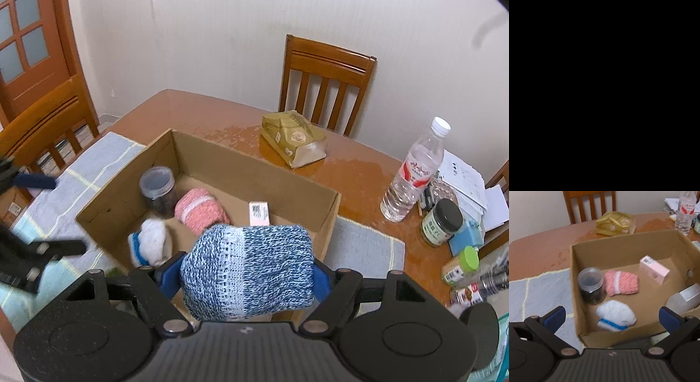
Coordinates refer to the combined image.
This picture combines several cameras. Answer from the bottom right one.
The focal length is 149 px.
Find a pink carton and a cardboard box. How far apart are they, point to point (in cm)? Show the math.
Pink carton: pixel (654, 269), depth: about 35.3 cm
Cardboard box: pixel (680, 242), depth: about 35.8 cm
Gap in the image plane: about 10.3 cm
Depth gap = 35.8 - 35.3 = 0.5 cm
Straight-line distance = sqrt(gap in the image plane^2 + depth gap^2) = sqrt(10.3^2 + 0.5^2) = 10.3 cm
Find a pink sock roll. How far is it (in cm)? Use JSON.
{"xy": [621, 284], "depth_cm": 32.9}
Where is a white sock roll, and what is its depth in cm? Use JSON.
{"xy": [616, 318], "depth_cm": 27.2}
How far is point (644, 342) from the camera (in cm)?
26.3
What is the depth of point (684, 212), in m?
0.43
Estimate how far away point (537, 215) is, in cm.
93.5
